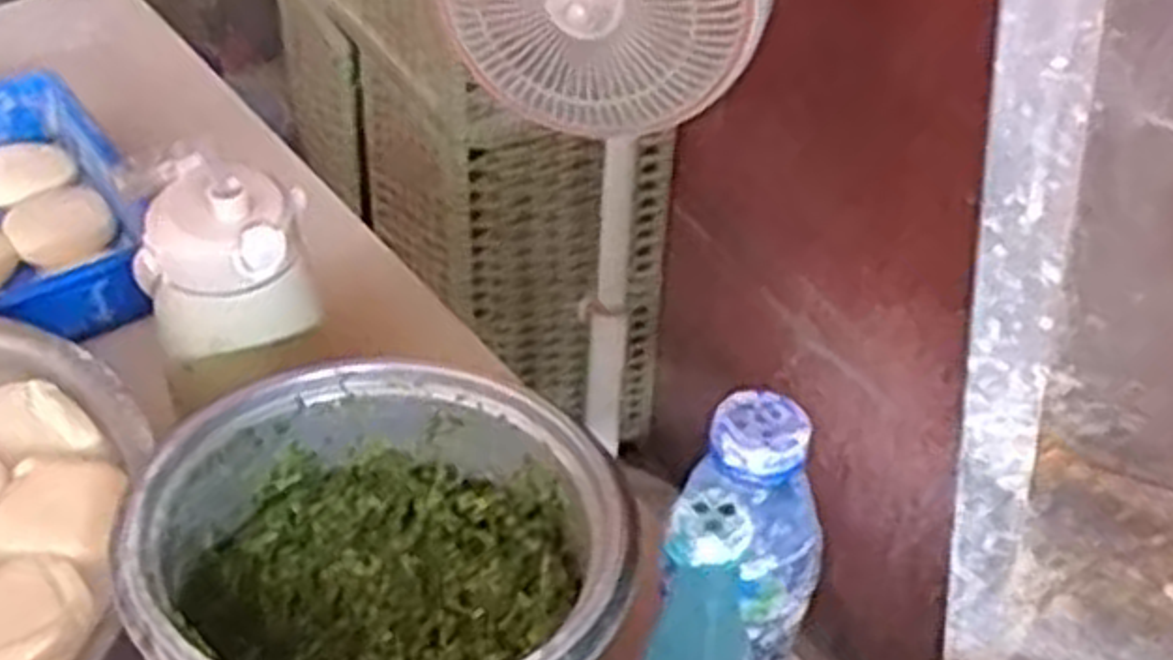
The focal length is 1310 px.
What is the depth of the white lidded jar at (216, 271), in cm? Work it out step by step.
Endpoints: (198, 152), (198, 364)
True size ≈ 13.4 cm
Apparent size = 364 - 152 = 212 px
Depth = focal length * true size / apparent size = 1310 * 13.4 / 212 = 82.8 cm
